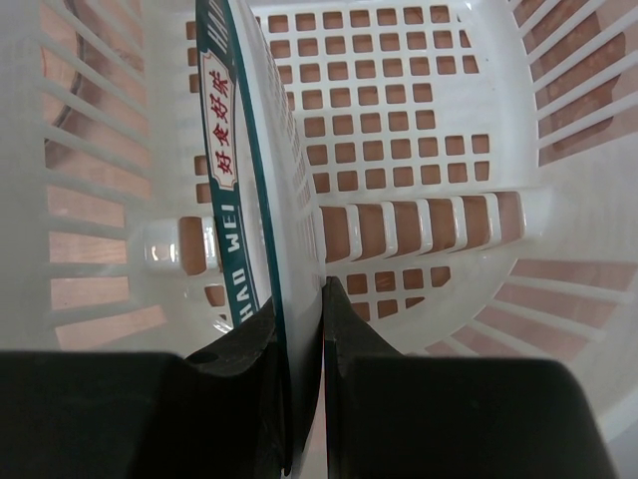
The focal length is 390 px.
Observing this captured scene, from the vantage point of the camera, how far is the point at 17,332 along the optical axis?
0.504ft

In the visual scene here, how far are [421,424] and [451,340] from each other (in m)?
0.26

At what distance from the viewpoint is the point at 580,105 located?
24.5cm

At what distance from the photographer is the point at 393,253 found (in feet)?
0.87

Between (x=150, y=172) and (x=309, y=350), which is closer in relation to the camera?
(x=309, y=350)

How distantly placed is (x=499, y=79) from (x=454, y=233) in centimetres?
14.1

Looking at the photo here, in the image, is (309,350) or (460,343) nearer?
(309,350)

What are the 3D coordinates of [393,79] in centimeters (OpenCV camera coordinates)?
(5.2, -12.4, 30.8)

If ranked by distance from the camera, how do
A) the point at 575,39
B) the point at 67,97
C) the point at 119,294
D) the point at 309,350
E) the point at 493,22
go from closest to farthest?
the point at 309,350
the point at 67,97
the point at 119,294
the point at 575,39
the point at 493,22

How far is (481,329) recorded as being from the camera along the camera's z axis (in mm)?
259

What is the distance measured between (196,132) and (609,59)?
0.28 meters

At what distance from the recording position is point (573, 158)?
0.821 feet

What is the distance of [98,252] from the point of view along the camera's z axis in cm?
20.9

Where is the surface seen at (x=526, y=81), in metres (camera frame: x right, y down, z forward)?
(0.150, -0.117, 0.292)

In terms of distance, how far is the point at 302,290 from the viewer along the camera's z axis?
3.86 inches

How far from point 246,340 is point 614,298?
0.18m

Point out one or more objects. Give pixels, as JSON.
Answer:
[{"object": "green-rimmed plate", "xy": [231, 150]}]

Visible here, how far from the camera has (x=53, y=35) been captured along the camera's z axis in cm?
19.0
